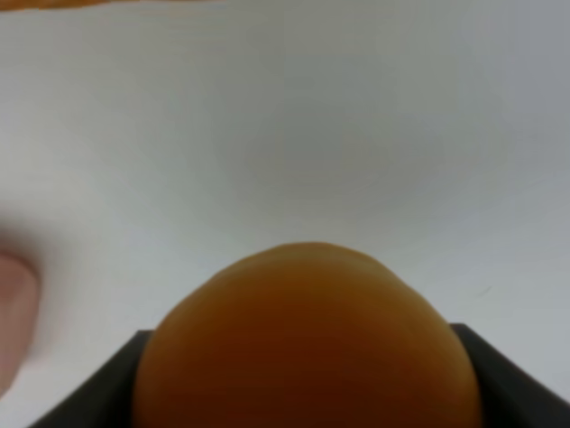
Measure how far the blurred pink bottle at (9,313) and the point at (240,93) are from each other. A rough figure will do. -> 5 inches
Report the depth value at the blurred pink bottle at (9,313). A rough figure will do. -> 8 inches
Of the two, the point at (300,42) and the point at (533,299), which one is farther back? -> The point at (533,299)
What's the distance to the point at (420,254) from the camera position? A rough figure will do. -> 8 inches
For the log: distance between the point at (95,285) and the point at (300,42)? A rough figure will do. -> 5 inches
What is the depth value of the point at (95,285)? A rough figure will do. -> 9 inches
At what distance from the camera does the point at (240,93) appear? A rough figure will do. -> 8 inches
Estimate depth: the point at (293,58). A rough figure will do. -> 8 inches
